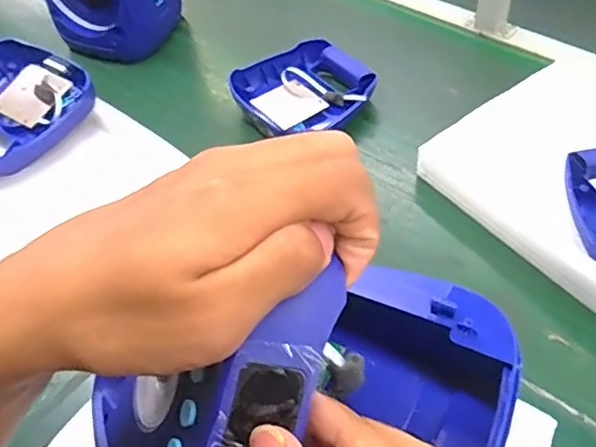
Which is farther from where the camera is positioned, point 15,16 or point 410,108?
point 15,16

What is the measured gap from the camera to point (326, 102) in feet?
2.672

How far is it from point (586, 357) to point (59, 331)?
51.7 cm

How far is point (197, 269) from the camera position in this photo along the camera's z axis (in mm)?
197

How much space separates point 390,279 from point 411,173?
16.87 inches

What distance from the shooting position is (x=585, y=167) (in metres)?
0.645

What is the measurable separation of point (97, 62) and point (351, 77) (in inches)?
16.37

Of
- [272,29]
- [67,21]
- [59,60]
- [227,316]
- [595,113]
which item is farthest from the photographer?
[272,29]

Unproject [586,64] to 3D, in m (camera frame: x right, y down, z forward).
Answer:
(0.407, -0.224, 0.791)

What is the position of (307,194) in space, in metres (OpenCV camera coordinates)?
(0.004, -0.010, 0.213)

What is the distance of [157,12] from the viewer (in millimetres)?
917

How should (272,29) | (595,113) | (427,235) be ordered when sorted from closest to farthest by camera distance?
1. (427,235)
2. (595,113)
3. (272,29)

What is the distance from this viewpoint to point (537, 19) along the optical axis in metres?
0.958

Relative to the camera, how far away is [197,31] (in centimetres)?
109.1

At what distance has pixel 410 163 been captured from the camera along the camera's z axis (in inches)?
29.67

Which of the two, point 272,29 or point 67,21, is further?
point 272,29

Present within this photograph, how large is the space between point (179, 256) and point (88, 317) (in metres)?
0.040

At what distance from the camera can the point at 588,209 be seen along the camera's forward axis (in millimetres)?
629

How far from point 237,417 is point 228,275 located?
0.056 m

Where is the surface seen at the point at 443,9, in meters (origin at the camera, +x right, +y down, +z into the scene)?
(0.248, -0.364, 0.979)

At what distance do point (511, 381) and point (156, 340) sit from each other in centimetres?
18.4

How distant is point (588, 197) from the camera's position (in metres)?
0.633

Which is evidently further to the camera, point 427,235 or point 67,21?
point 67,21
